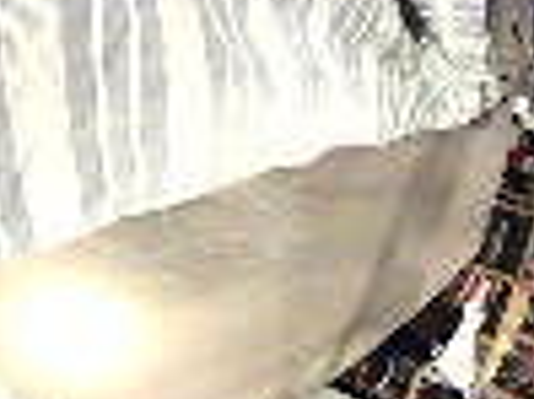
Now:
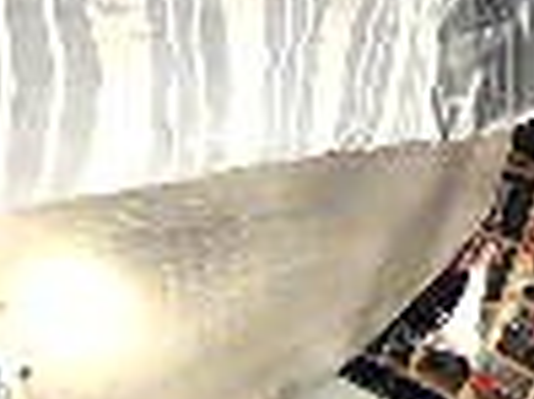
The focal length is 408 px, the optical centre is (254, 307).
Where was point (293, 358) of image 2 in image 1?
[288, 364]
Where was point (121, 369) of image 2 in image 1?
[168, 348]
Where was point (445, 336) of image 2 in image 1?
[440, 369]
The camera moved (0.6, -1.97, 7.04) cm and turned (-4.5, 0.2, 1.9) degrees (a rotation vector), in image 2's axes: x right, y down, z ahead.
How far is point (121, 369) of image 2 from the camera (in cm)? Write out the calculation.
In image 1: (168, 348)
Lens distortion: small
With the camera's turn undone = (168, 348) rotated by (4.5, -0.2, -1.9) degrees = (168, 319)
Disparity in y = 319 − 369 = -50 px
Pixels from centre = 319 − 307 = 12 px
Depth = (focal length × move down − pixels from centre × move ahead) / disparity = (408 × (-1.97) − 12 × 7.04) / (-50) = (-803.76 − 84.48) / (-50) = -888.24 / (-50) = 17.8 cm
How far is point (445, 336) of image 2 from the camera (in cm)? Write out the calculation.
In image 1: (440, 369)
Lens distortion: too large to triangulate
Depth ≈ 164.3 cm
